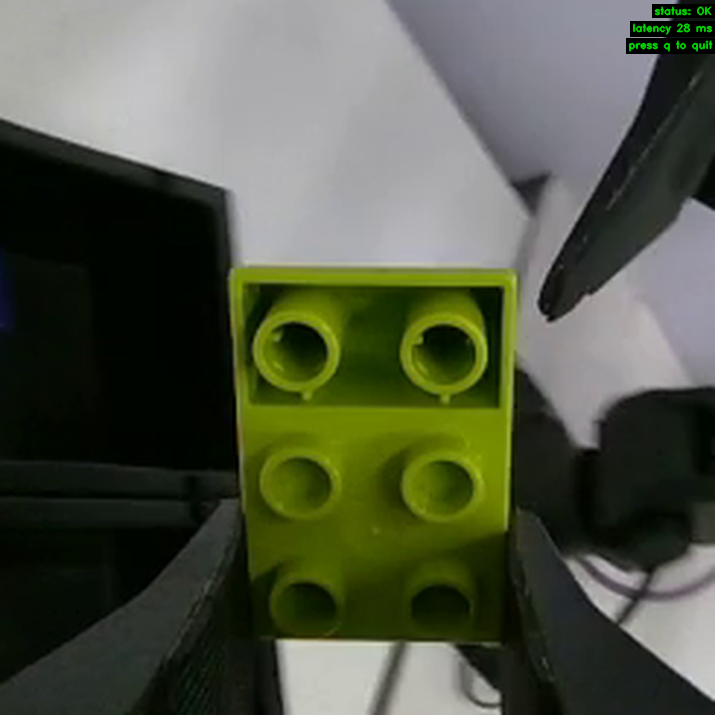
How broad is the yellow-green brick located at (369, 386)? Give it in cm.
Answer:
3.1 cm.
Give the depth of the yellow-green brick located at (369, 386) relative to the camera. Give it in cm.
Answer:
13.1 cm.
